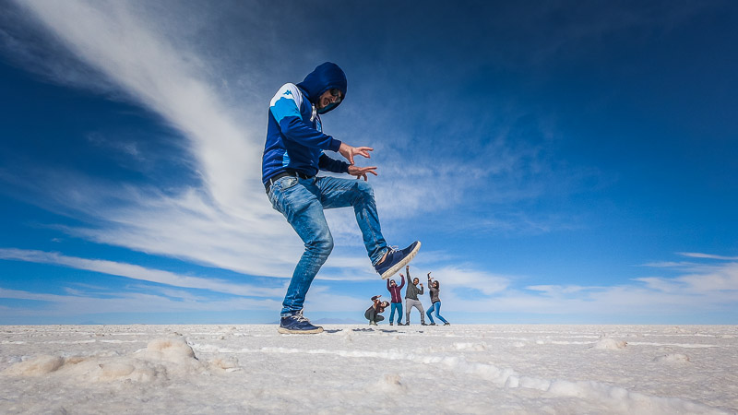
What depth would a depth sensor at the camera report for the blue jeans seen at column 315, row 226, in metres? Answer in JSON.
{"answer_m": 2.61}
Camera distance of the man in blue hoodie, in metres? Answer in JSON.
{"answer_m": 2.81}
